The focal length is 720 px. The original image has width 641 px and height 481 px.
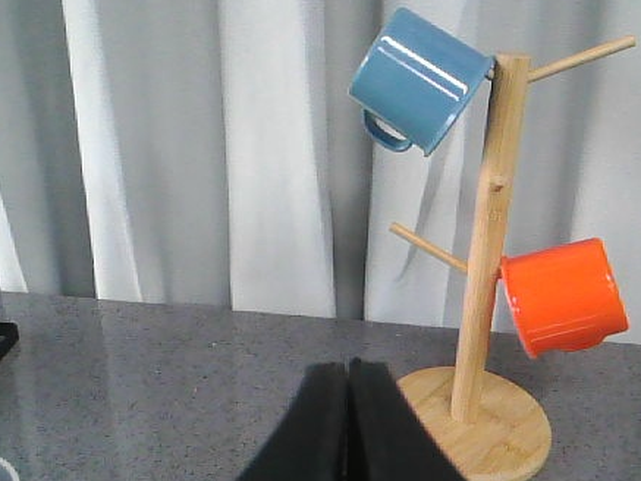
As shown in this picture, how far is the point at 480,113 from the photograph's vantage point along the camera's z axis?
59.4 centimetres

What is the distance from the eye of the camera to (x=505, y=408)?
0.566 meters

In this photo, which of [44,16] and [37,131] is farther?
[37,131]

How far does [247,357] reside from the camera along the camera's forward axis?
643mm

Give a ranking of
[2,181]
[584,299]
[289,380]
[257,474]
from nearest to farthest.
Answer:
[257,474]
[584,299]
[289,380]
[2,181]

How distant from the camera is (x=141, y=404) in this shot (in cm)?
58.6

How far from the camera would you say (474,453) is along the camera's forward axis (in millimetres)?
521

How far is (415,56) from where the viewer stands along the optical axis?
0.431 meters

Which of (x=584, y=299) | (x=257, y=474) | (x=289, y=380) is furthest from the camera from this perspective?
(x=289, y=380)

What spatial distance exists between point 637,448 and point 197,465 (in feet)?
1.081

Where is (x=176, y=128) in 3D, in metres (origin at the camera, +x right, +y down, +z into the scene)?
(-0.132, -0.103, 0.671)

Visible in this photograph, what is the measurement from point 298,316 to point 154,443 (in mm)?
207

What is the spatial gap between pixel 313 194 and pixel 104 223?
203mm

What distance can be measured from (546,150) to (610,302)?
7.65 inches

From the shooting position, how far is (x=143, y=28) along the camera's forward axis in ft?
2.030

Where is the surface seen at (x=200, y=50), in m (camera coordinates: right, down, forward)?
(-0.106, -0.167, 0.643)

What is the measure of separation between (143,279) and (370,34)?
0.322 meters

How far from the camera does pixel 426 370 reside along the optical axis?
61.0cm

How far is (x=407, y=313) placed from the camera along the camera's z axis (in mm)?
693

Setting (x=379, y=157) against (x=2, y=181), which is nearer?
(x=379, y=157)

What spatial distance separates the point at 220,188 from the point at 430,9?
264 millimetres

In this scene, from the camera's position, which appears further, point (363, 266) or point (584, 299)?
point (363, 266)

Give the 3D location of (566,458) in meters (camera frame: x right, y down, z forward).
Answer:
(0.183, 0.162, 0.534)
